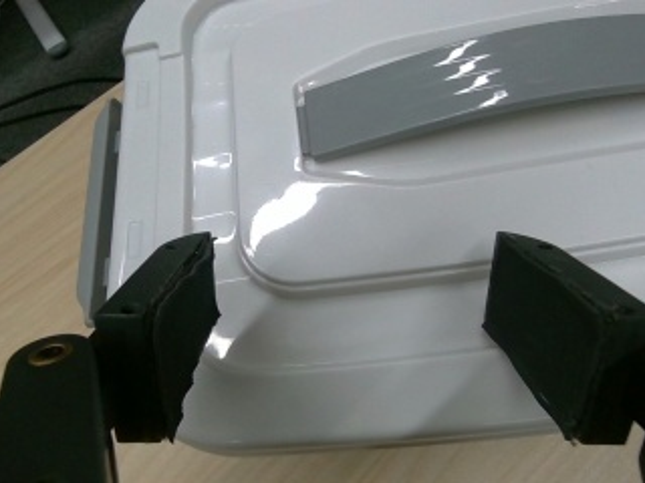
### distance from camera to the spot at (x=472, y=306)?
~13.1 cm.

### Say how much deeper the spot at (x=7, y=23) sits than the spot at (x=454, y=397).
~139.6 cm.

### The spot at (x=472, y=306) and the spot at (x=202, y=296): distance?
~7.9 cm.

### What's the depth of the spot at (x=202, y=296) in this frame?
~9.7 cm.

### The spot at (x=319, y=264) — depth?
~15.4 cm.

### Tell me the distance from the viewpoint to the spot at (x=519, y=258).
~9.7 cm.

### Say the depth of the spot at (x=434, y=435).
~10.8 cm.

